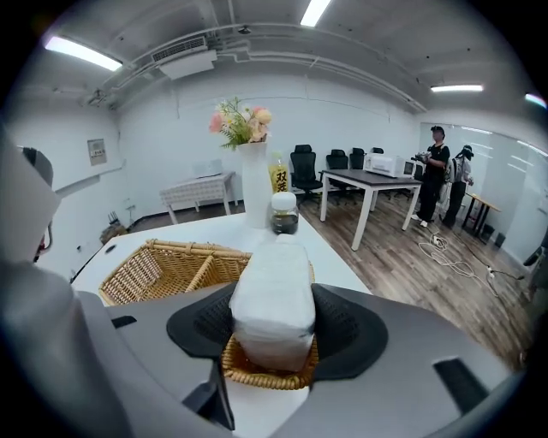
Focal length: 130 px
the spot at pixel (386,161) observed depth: 1.056 m
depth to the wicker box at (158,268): 0.202 m
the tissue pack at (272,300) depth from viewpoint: 0.072 m
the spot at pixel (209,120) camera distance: 1.877 m
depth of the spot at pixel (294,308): 0.067 m
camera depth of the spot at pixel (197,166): 1.817 m
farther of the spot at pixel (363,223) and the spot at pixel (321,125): the spot at pixel (321,125)
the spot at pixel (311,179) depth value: 2.358 m
